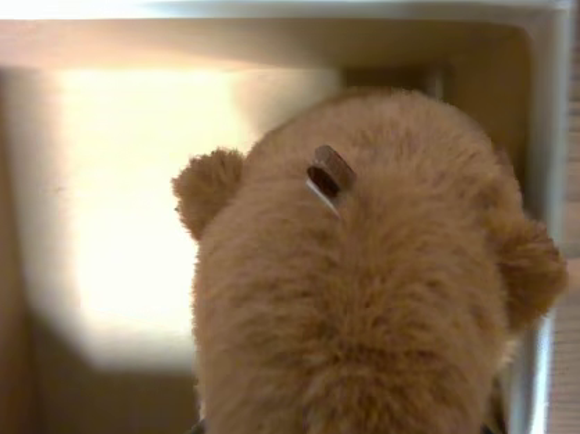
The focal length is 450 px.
Would the brown plush toy at (379, 269) be on the right or left hand side of a person facing the camera head-on?
Options: right | left
left

Which side of the brown plush toy at (379, 269) do I nudge, right or left, so it ends up farther from the middle of the image?
Options: left | right
left

